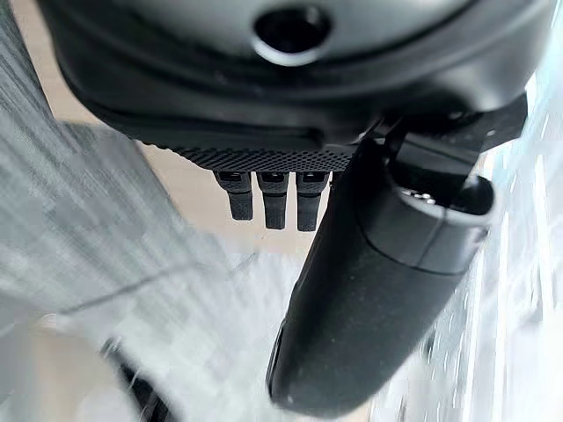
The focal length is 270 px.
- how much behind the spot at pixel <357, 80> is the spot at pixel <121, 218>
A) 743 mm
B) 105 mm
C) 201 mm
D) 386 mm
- A) 743 mm
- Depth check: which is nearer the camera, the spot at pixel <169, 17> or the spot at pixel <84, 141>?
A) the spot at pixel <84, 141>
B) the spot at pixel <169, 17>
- B) the spot at pixel <169, 17>
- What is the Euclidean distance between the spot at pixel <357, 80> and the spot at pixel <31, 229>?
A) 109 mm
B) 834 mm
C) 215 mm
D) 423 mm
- B) 834 mm
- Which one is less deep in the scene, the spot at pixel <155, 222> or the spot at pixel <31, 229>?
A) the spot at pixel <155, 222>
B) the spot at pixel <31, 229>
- B) the spot at pixel <31, 229>
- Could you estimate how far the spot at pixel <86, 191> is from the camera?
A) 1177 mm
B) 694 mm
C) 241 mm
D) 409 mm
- B) 694 mm
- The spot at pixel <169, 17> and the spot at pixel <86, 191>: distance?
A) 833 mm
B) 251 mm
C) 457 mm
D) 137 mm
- A) 833 mm
